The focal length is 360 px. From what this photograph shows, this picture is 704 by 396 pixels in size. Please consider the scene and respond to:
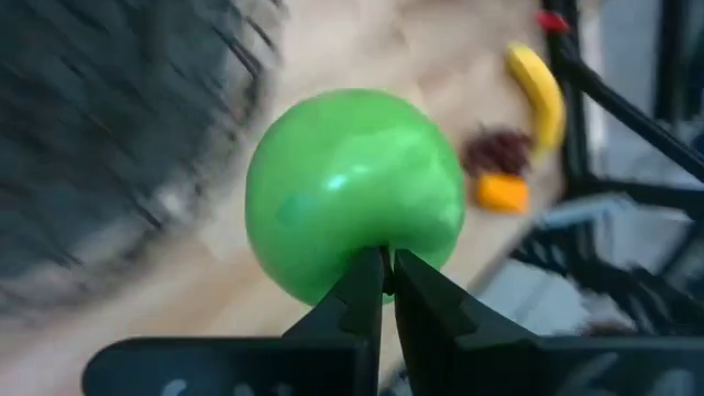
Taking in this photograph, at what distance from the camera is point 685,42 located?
0.750 m

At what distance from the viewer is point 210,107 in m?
0.287

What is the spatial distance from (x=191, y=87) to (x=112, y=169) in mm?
84

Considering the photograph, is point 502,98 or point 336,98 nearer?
point 336,98

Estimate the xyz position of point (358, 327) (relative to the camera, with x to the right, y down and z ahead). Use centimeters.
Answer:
(0.1, 2.1, 6.1)

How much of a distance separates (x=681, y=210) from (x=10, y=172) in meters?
0.818

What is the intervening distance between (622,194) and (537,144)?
0.188 meters

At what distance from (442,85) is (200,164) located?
29.5cm

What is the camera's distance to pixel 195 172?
290 mm

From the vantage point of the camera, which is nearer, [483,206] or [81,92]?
[81,92]

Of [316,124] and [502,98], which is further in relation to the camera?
[502,98]

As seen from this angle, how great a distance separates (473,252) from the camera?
530 millimetres

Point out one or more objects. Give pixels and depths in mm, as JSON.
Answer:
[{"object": "green apple", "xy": [352, 193], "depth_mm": 103}]

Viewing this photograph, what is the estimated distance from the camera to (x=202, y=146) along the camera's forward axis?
0.949 ft

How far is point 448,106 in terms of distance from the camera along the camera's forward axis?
17.55 inches

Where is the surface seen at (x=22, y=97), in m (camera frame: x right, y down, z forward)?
(-0.209, -0.065, 0.222)

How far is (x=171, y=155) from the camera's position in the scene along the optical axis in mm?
277

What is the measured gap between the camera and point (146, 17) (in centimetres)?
25.0
